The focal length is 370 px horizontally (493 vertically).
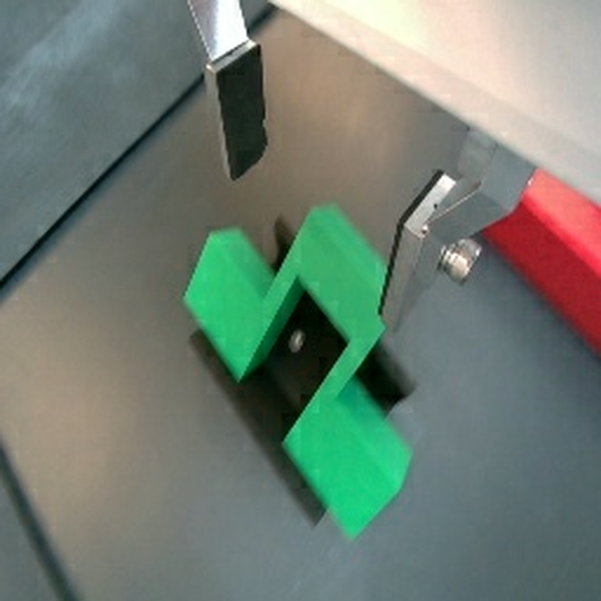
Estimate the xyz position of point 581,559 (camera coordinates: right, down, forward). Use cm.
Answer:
(18.8, 12.8, 23.8)

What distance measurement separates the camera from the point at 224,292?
0.24 m

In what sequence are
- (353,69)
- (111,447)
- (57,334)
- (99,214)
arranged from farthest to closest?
1. (353,69)
2. (99,214)
3. (57,334)
4. (111,447)

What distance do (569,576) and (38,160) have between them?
1.448 ft

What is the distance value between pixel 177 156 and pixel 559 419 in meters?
0.34

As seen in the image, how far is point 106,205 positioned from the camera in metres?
0.31

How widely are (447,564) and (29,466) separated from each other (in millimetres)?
300

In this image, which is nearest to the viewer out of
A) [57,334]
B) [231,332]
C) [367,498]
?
[367,498]

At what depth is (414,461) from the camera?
25.6 centimetres

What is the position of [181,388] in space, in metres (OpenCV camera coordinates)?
(-0.084, 0.050, 0.274)

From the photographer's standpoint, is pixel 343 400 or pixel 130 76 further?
pixel 130 76

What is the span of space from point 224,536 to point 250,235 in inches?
6.66

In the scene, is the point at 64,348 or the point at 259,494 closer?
the point at 259,494

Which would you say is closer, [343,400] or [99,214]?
[343,400]

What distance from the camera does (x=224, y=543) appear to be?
0.25m

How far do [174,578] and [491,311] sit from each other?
0.27m

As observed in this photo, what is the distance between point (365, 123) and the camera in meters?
0.32

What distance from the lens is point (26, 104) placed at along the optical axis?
0.28m

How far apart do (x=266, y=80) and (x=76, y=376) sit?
0.809ft

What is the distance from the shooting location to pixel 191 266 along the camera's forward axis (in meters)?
0.30

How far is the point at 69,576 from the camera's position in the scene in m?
0.25

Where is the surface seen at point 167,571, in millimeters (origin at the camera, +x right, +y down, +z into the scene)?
(-86, 139, 247)

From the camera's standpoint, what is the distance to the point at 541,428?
0.26 m
